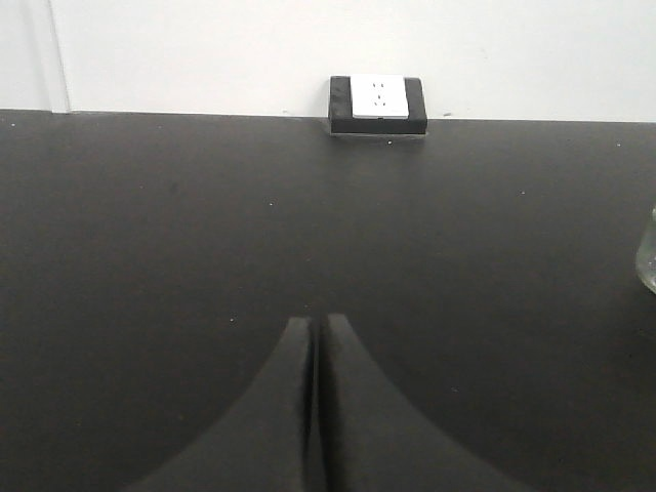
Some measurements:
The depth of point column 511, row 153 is 72 centimeters.
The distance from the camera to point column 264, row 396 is 8 centimeters.
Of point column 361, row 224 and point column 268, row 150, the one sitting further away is point column 268, row 150.
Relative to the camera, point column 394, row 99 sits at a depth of 78 centimeters.
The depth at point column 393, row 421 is 7 centimeters.
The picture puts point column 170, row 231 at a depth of 48 centimeters.
